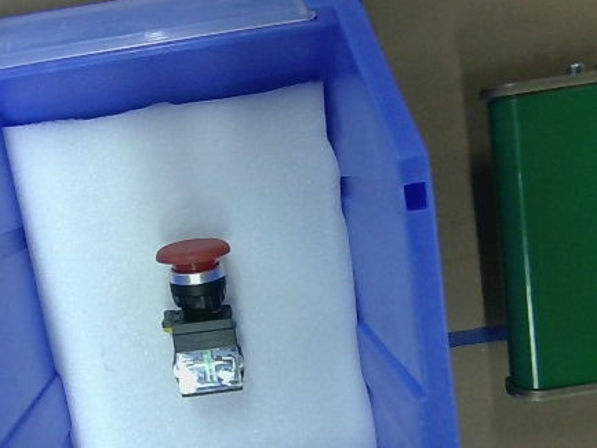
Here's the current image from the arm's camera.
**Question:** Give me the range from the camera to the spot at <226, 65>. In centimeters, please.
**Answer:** 31.6

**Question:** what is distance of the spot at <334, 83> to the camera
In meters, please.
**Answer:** 0.322

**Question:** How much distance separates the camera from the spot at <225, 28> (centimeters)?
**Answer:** 30.1

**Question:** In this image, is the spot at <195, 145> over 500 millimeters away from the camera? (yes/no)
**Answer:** no

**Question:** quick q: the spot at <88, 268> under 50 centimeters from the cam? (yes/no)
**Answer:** yes

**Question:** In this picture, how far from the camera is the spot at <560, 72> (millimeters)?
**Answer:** 391

